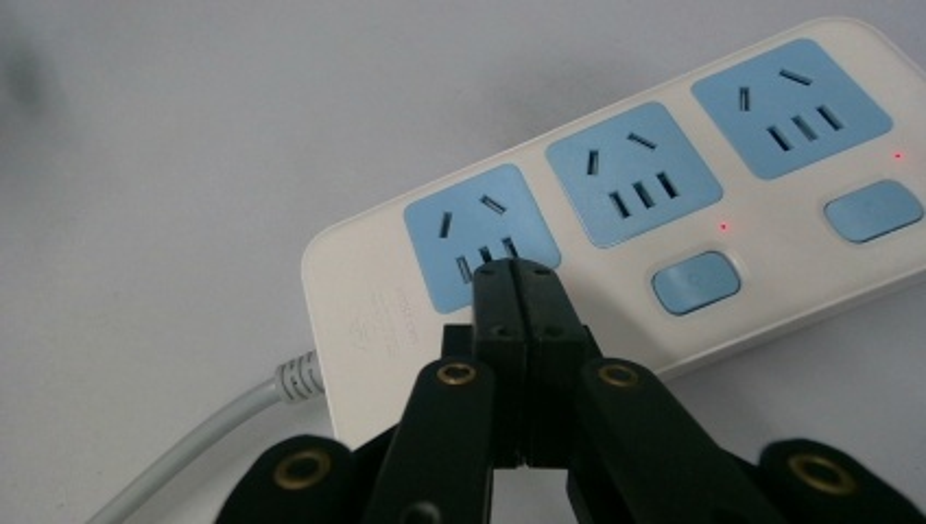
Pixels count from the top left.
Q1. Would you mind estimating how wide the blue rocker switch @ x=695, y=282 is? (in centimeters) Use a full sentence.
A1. To fit around the blue rocker switch @ x=695, y=282, the fingers should spread 1.1 cm.

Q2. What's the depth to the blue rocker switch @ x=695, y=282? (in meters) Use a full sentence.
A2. The blue rocker switch @ x=695, y=282 lies at roughly 0.108 m from the camera.

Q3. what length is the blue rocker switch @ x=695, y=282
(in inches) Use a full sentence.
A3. The estimated length of the blue rocker switch @ x=695, y=282 is 0.7 in.

